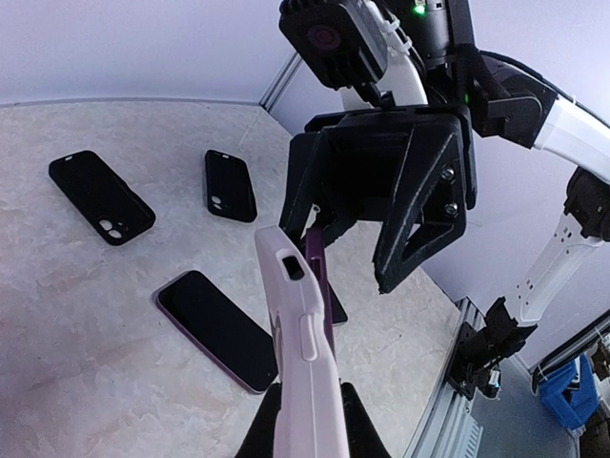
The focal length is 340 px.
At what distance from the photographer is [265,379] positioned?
0.317 metres

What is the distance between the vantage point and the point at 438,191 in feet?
0.505

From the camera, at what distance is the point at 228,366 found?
30.5 centimetres

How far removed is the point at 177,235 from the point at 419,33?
34.0 cm

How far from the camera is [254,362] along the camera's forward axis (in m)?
0.327

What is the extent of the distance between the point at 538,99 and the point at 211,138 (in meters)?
0.531

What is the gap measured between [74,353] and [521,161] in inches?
31.78

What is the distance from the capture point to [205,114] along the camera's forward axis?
2.111 feet

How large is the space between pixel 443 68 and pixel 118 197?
373mm

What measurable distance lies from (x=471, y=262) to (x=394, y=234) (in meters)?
0.699

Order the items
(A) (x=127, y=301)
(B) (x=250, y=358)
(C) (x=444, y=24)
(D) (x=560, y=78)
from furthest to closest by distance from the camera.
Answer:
(D) (x=560, y=78) → (B) (x=250, y=358) → (A) (x=127, y=301) → (C) (x=444, y=24)

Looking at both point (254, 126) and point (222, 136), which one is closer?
point (222, 136)

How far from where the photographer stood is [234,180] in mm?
530

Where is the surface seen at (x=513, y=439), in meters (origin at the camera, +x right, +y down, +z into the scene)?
(0.385, 0.389, 0.457)

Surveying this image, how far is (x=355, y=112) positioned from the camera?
18.7 centimetres

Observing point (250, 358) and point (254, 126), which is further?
point (254, 126)

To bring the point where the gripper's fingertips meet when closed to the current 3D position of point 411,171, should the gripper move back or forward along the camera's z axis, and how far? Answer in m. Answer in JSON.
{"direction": "forward", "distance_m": 0.043}

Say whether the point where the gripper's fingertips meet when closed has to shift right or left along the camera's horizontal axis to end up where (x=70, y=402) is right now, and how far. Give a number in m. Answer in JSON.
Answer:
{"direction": "left", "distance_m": 0.191}

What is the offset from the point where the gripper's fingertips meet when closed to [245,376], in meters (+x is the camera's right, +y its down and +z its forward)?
(-0.061, 0.094, 0.214)

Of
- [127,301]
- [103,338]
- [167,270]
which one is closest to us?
[103,338]

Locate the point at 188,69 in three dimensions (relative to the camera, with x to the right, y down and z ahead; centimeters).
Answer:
(-24.5, -33.4, 62.0)

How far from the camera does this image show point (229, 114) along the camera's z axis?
0.709 m

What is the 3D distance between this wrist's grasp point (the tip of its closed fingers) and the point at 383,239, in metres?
0.065

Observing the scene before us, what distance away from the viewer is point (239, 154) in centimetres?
61.3

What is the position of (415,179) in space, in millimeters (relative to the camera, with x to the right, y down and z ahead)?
(46, -21, 135)

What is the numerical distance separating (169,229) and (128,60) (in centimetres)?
35.8

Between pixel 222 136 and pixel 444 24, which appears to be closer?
pixel 444 24
